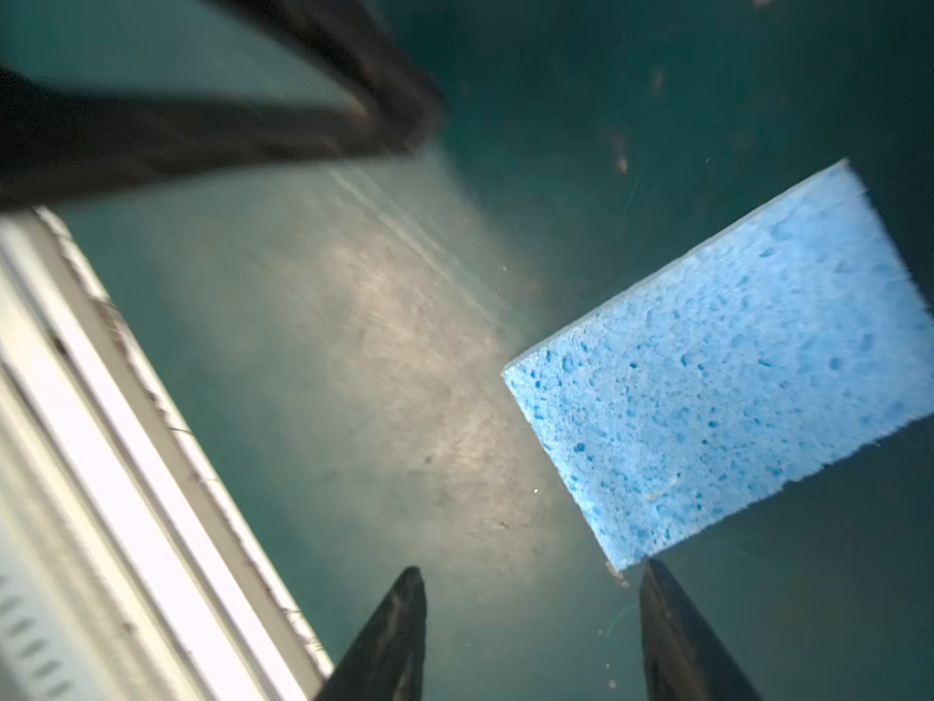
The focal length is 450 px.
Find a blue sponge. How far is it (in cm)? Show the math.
Position in the image: (773, 352)
Opposite edges: (672, 262), (790, 480)
Span in pixels = sqrt((790 - 672)^2 + (480 - 262)^2) = 248 px
Physical span: about 8.1 cm
Distance from the camera = focal length * physical span / span in pixels = 450 * 8.1 / 248 = 14.7 cm
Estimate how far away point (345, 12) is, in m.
0.07
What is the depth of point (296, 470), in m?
0.18
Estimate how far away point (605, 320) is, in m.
0.16
